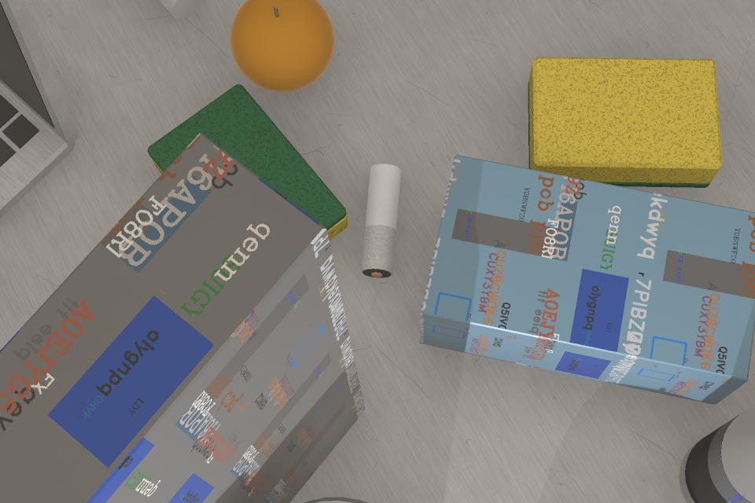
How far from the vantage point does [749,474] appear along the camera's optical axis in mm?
526

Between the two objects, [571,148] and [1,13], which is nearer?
[1,13]

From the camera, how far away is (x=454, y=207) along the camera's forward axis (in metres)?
0.619

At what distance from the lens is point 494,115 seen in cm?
70.9

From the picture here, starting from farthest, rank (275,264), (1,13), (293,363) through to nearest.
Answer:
(1,13) → (293,363) → (275,264)

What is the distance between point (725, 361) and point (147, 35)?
40.1 centimetres

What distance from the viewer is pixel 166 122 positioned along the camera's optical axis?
2.341ft

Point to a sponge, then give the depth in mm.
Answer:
(625,120), 670 mm

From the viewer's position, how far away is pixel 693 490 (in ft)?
2.011

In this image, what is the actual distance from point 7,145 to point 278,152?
0.166m

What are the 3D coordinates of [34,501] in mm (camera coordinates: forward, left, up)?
(333, 98, -72)

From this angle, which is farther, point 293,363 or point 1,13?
point 1,13

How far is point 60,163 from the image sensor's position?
2.320 feet

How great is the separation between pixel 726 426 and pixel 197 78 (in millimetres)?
376

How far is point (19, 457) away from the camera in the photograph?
337 mm

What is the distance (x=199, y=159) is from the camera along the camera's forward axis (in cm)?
36.5

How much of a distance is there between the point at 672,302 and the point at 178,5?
0.349 metres

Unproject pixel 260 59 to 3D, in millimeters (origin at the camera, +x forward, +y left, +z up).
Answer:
(672, 68, 111)
